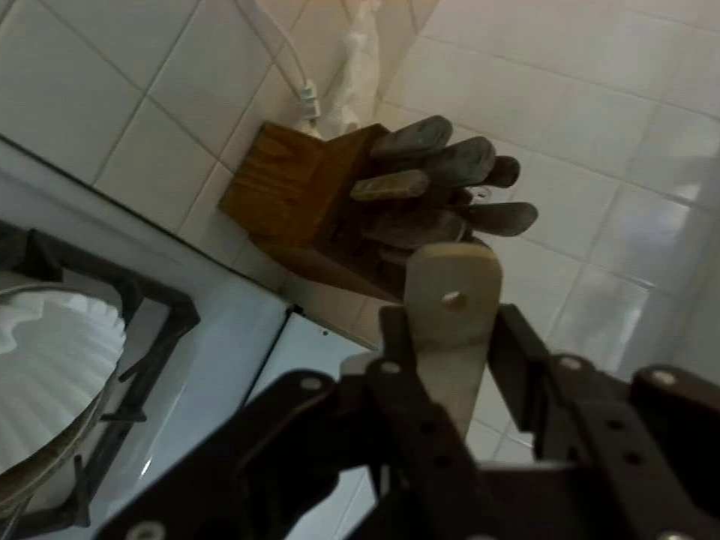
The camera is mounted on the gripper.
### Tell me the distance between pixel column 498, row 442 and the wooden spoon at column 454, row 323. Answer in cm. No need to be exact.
Around 51 cm, point to point.

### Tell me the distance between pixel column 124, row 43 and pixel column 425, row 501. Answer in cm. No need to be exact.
Around 40 cm, point to point.

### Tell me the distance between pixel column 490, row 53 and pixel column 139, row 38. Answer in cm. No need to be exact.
Around 48 cm, point to point.

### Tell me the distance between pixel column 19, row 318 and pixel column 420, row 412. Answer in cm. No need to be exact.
Around 26 cm, point to point.

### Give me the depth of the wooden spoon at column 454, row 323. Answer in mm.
Depth: 159 mm.

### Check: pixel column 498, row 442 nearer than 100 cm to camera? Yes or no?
Yes

